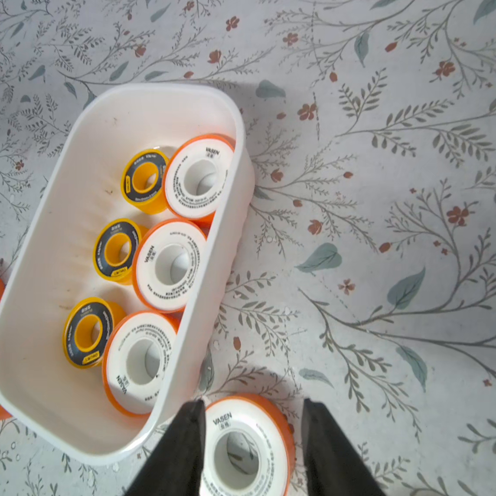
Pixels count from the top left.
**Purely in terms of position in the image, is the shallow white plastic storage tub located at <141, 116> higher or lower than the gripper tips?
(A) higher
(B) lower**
A

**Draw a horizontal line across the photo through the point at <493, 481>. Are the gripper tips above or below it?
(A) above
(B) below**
A

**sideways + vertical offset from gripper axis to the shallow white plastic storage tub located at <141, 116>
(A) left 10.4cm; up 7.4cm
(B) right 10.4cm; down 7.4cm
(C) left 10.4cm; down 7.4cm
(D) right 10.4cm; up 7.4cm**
A

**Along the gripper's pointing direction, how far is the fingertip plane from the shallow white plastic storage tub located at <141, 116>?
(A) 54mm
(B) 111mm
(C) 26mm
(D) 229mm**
D

